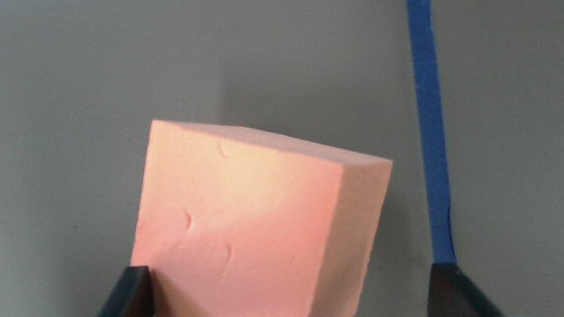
### Is the orange block @ x=259, y=260 inside 2 cm of the manipulator's finger tips?
1: No 2: Yes
1: No

